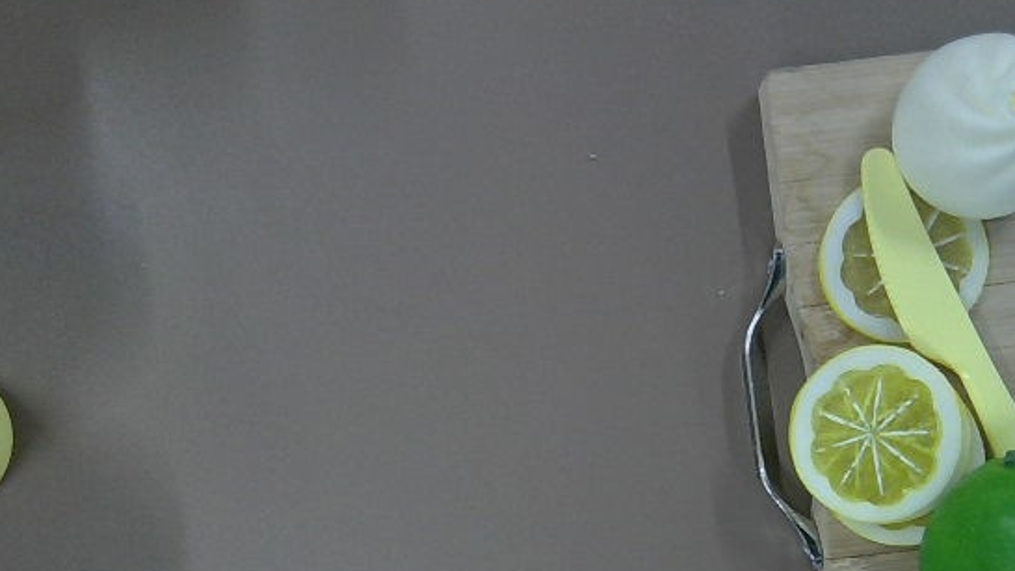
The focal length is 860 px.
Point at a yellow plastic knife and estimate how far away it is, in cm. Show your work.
Pixel: (928, 307)
Edges: (908, 335), (964, 306)
Apparent size = √((964 − 908)² + (335 − 306)²) = 63 px
Real size ≈ 2.1 cm
Distance from the camera = focal length × real size / apparent size = 860 × 2.1 / 63 = 28.7 cm
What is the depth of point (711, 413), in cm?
31.6
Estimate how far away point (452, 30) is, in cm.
32.1
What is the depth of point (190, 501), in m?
0.32
